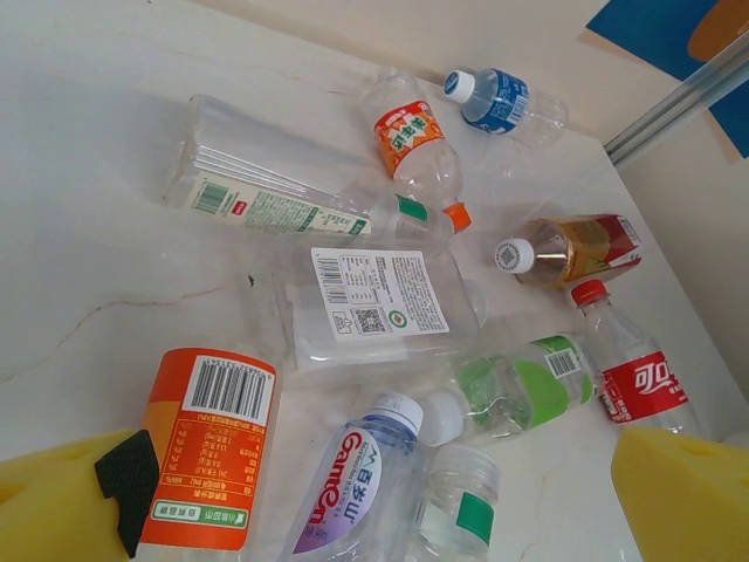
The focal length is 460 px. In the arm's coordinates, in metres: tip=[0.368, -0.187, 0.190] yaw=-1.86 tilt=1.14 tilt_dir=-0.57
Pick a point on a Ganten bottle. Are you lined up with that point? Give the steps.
Ganten bottle: pixel (352, 480)
Going straight down, the gripper lands at: (227, 522)
Gap right in the image ≈ 0.057 m
Gap up in the image ≈ 0.022 m
Image right, in the arm's axes = (cos(yaw), sin(yaw)) = (cos(-1.86), sin(-1.86)) = (-0.285, -0.958)
Image up, in the arm's axes = (-sin(yaw), cos(yaw)) = (0.958, -0.285)
Move = gap right · image right + gap up · image up = 0.057 · (-0.285, -0.958) + 0.022 · (0.958, -0.285) = (0.005, -0.061) m
Goal = tip + move = (0.368, -0.187) + (0.005, -0.061) = (0.373, -0.248) m
Distance to move = √(0.005² + (-0.061)²) = 0.061 m
Lined up (within 0.02 m)? 0.061 ≥ 0.02, so no
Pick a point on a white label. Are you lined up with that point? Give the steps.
White label: pixel (369, 299)
Going straight down, the gripper lands at: (227, 522)
Gap right in the image ≈ 0.063 m
Gap up in the image ≈ 0.123 m
Image right, in the arm's axes = (cos(yaw), sin(yaw)) = (cos(-1.86), sin(-1.86)) = (-0.285, -0.958)
Image up, in the arm's axes = (-sin(yaw), cos(yaw)) = (0.958, -0.285)
Move = gap right · image right + gap up · image up = 0.063 · (-0.285, -0.958) + 0.123 · (0.958, -0.285) = (0.100, -0.095) m
Goal = tip + move = (0.368, -0.187) + (0.100, -0.095) = (0.468, -0.282) m
Distance to move = √(0.100² + (-0.095)²) = 0.138 m
Lined up (within 0.02 m)? 0.138 ≥ 0.02, so no
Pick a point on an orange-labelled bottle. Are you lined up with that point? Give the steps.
Orange-labelled bottle: pixel (205, 450)
Going straight down, the gripper lands at: (227, 522)
Gap right in the image ≈ -0.014 m
Gap up in the image ≈ 0.024 m
Image right, in the arm's axes = (cos(yaw), sin(yaw)) = (cos(-1.86), sin(-1.86)) = (-0.285, -0.958)
Image up, in the arm's axes = (-sin(yaw), cos(yaw)) = (0.958, -0.285)
Move = gap right · image right + gap up · image up = -0.014 · (-0.285, -0.958) + 0.024 · (0.958, -0.285) = (0.027, 0.007) m
Goal = tip + move = (0.368, -0.187) + (0.027, 0.007) = (0.395, -0.180) m
Distance to move = √(0.027² + 0.007²) = 0.028 m
Lined up (within 0.02 m)? 0.028 ≥ 0.02, so no
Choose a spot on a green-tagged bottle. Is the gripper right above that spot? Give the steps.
Green-tagged bottle: pixel (462, 505)
Going straight down, the gripper lands at: (227, 522)
Gap right in the image ≈ 0.125 m
Gap up in the image ≈ 0.017 m
Image right, in the arm's axes = (cos(yaw), sin(yaw)) = (cos(-1.86), sin(-1.86)) = (-0.285, -0.958)
Image up, in the arm's axes = (-sin(yaw), cos(yaw)) = (0.958, -0.285)
Move = gap right · image right + gap up · image up = 0.125 · (-0.285, -0.958) + 0.017 · (0.958, -0.285) = (-0.019, -0.125) m
Goal = tip + move = (0.368, -0.187) + (-0.019, -0.125) = (0.349, -0.312) m
Distance to move = √((-0.019)² + (-0.125)²) = 0.126 m
Lined up (within 0.02 m)? 0.126 ≥ 0.02, so no
